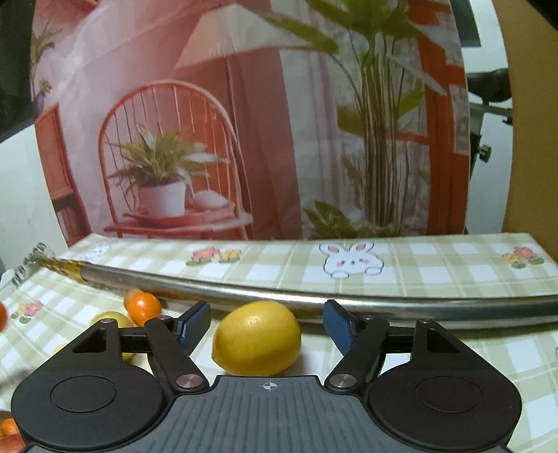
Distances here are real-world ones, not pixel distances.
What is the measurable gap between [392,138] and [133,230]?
0.697 metres

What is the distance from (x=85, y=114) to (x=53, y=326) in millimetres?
599

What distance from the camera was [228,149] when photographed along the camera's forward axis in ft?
1.735

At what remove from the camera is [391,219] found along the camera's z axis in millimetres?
519

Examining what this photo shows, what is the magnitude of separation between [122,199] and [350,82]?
24.96 inches

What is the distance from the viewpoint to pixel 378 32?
34.5 centimetres

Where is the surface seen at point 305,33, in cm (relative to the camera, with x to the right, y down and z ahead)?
(7.3, -40.8, 38.0)

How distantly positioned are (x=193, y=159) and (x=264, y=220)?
0.215 meters

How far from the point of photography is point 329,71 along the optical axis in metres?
0.411

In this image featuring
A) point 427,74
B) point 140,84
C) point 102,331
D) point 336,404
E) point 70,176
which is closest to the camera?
point 336,404

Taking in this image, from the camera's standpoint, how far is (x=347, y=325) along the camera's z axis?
0.094 metres

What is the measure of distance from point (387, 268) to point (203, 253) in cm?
25.2

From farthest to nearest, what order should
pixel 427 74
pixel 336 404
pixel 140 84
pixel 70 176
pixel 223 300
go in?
pixel 70 176 > pixel 140 84 > pixel 427 74 > pixel 223 300 > pixel 336 404

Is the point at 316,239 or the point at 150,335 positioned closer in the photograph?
the point at 150,335

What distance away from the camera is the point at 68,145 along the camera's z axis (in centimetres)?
58.4

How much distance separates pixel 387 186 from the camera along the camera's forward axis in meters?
0.492

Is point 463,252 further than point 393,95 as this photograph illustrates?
No

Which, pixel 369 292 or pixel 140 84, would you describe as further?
pixel 140 84

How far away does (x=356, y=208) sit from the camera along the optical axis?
0.532 m

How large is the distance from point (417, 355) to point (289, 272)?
0.240 m

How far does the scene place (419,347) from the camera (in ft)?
0.217

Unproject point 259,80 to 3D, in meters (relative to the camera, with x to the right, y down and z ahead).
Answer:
(-0.017, -0.324, 0.445)

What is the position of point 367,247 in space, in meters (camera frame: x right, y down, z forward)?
(0.130, 0.005, 0.325)
